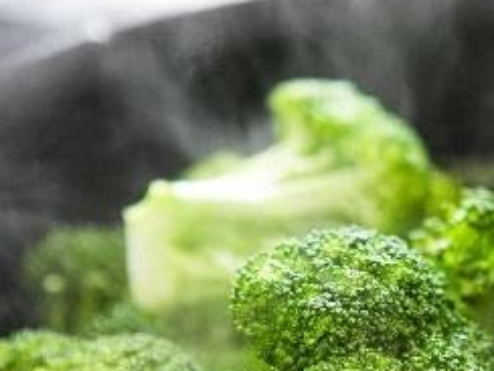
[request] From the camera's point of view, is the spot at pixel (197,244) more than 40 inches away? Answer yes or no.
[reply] No.
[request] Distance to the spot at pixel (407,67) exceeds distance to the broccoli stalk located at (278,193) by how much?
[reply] 2.9 inches.
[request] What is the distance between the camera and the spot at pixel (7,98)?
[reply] 20.6 inches.
